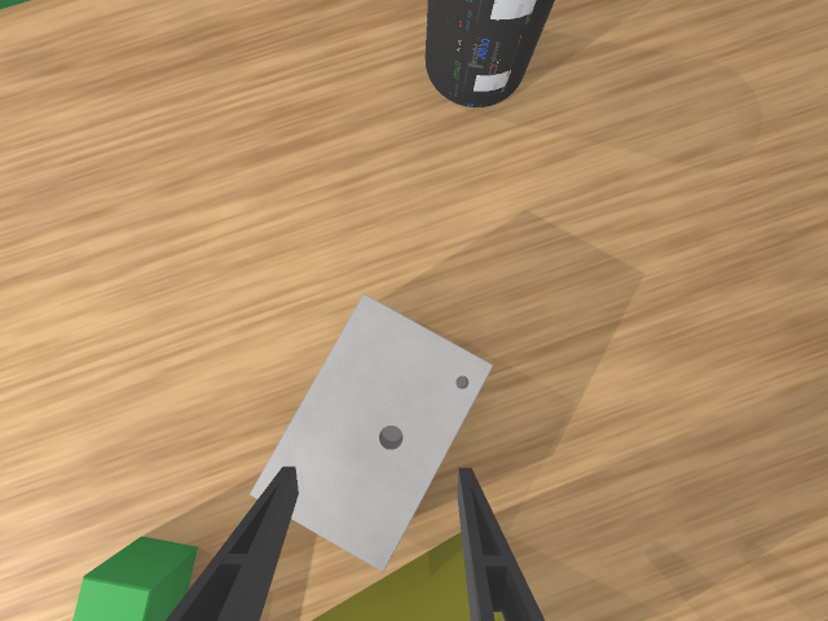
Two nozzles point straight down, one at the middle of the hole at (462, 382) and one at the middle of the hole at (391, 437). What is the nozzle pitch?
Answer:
around 45 millimetres
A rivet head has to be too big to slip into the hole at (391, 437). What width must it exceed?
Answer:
around 12 millimetres
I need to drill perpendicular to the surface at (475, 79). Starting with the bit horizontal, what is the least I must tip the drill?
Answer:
around 0 deg
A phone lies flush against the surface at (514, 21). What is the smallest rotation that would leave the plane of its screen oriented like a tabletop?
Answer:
around 90 deg
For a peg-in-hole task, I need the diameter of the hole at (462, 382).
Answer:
around 6 millimetres
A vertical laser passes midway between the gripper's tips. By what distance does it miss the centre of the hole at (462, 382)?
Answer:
around 40 millimetres
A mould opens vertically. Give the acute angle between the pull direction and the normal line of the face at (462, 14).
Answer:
around 90 deg
